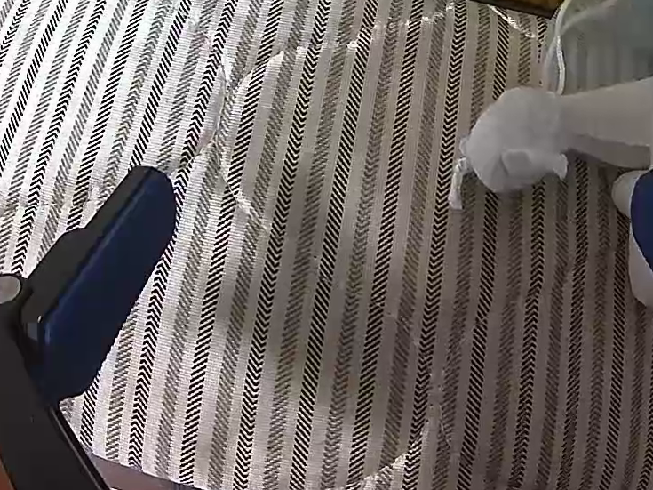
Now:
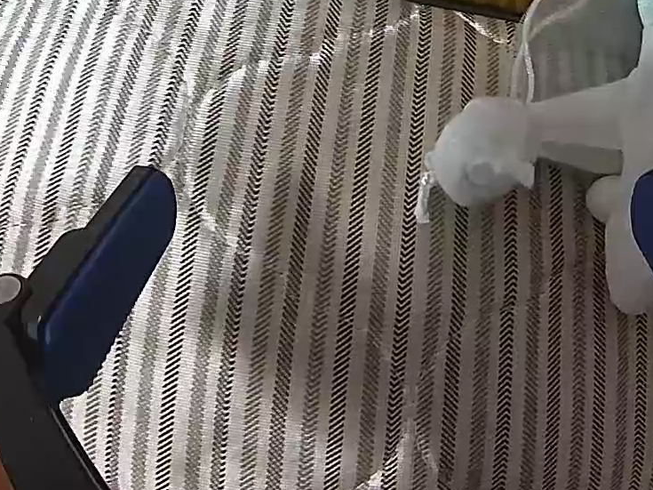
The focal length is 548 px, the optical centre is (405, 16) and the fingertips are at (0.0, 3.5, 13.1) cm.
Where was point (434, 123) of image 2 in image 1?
[467, 113]
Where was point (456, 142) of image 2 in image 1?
[491, 131]
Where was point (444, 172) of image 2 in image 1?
[480, 159]
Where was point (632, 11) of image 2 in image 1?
out of view
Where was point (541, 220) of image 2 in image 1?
[567, 211]
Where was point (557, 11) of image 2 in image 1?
[589, 8]
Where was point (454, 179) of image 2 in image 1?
[489, 166]
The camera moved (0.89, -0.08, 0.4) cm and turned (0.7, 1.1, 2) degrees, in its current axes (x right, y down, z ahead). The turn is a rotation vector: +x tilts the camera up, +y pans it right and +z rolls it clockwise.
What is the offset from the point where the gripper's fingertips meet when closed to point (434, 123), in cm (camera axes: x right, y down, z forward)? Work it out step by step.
In image 1: (467, 113)
Lens distortion: small
Without the rotation = (467, 113) rotated by (-0.7, -1.1, -2) degrees = (460, 118)
Parallax in x = 460 − 434 = 26 px
Pixels from centre = 460 − 405 = 55 px
Depth = (focal length × move right − pixels from centre × move ahead) / parallax = (548 × 0.89 − 55 × 0.4) / 26 = (487.72 − 22) / 26 = 465.72 / 26 = 17.9 cm
Right of the camera = (x − centre x) × depth / focal length = (434 − 405) × 17.9 / 548 = 0.9 cm
Down from the camera = (y − centre y) × depth / focal length = (123 − 16) × 17.9 / 548 = 3.5 cm
Offset = (right, down, depth) − fingertips = (0.9, 3.5, 17.9) − (0.0, 3.5, 13.1) = (0.9, 0.0, 4.8) cm
Between the fingers? no
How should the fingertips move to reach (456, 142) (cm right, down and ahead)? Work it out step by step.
In image 1: (491, 131)
Lens distortion: small
Without the rotation = (491, 131) rotated by (-0.7, -1.1, -2) degrees = (485, 135)
Parallax in x = 485 − 456 = 29 px
Pixels from centre = 485 − 405 = 80 px
Depth = (focal length × move right − pixels from centre × move ahead) / parallax = (548 × 0.89 − 80 × 0.4) / 29 = (487.72 − 32) / 29 = 455.72 / 29 = 15.7 cm
Right of the camera = (x − centre x) × depth / focal length = (456 − 405) × 15.7 / 548 = 1.5 cm
Down from the camera = (y − centre y) × depth / focal length = (142 − 16) × 15.7 / 548 = 3.6 cm
Offset = (right, down, depth) − fingertips = (1.5, 3.6, 15.7) − (0.0, 3.5, 13.1) = (1.5, 0.1, 2.6) cm
Between the fingers? no
